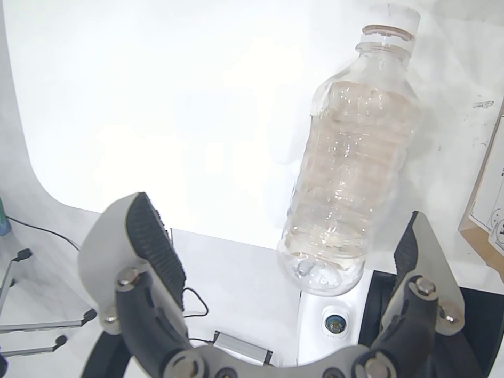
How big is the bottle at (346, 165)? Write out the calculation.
Physical size ~ 16.9 cm
Edges: (305, 291), (392, 26)
Size in the image = sqrt((392 - 305)**2 + (291 - 26)**2) = 279 px
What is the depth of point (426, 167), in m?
0.194
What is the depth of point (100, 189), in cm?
26.8
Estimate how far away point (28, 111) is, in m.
0.254
